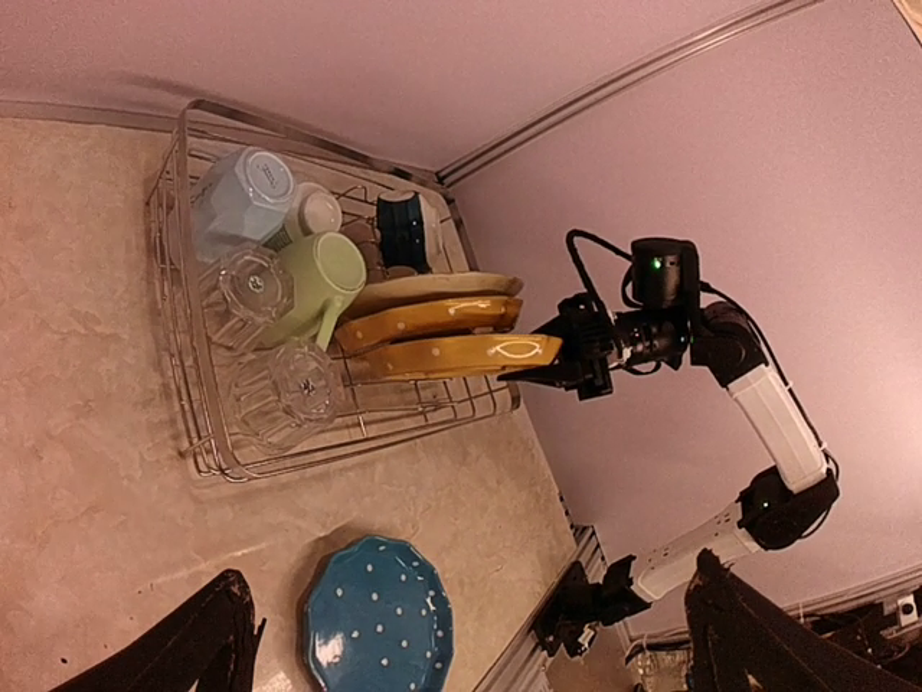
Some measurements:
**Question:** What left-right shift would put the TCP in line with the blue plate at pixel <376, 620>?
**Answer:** 3.3 in to the left.

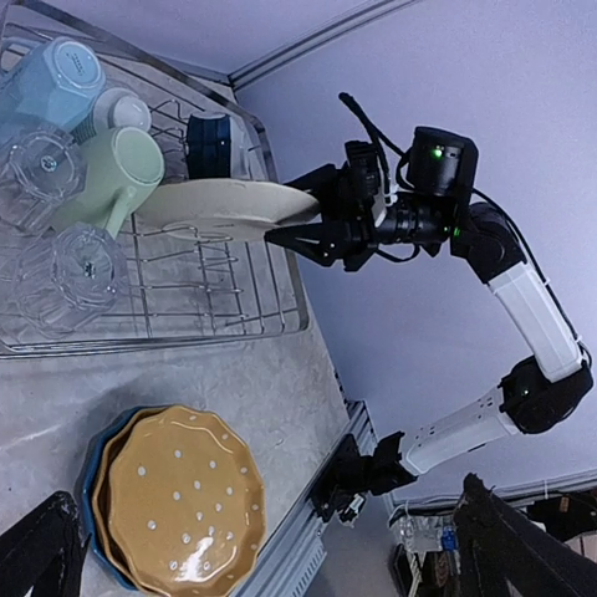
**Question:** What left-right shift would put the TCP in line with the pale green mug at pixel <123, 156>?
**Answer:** 4.3 in to the left.

